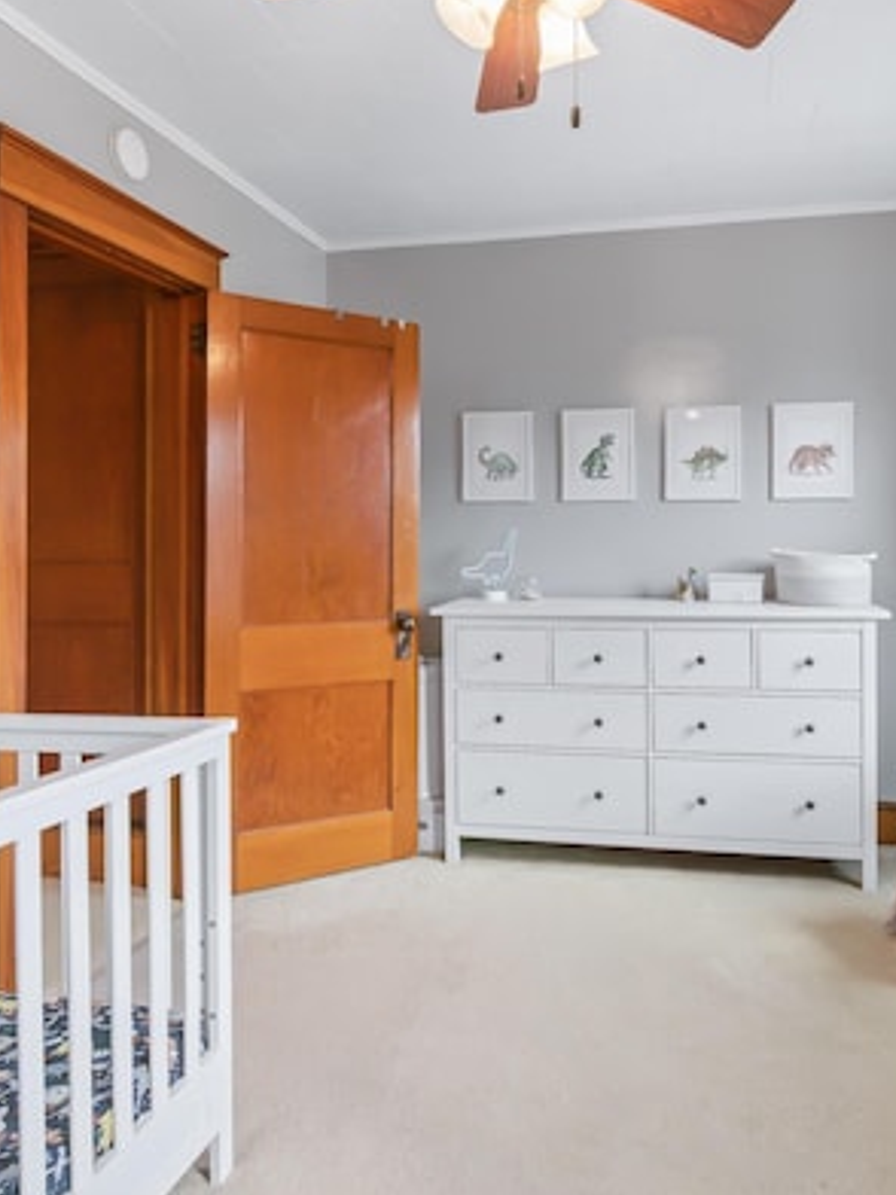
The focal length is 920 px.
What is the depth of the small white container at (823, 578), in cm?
323.6
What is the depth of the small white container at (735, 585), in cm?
347.3
